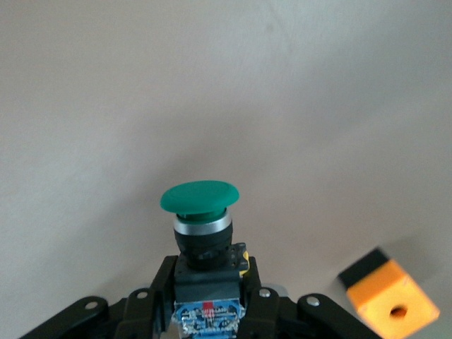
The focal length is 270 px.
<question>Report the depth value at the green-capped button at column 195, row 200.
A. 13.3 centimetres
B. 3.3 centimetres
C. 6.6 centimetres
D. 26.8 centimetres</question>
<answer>A</answer>
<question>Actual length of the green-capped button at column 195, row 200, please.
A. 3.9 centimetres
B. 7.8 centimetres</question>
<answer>A</answer>
